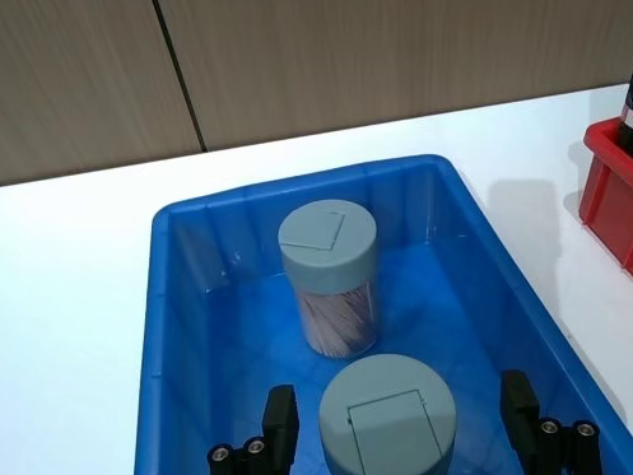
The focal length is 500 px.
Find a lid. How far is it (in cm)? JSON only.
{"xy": [329, 248], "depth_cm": 22.9}
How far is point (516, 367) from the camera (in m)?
0.240
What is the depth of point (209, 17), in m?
0.379
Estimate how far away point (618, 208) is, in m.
0.328
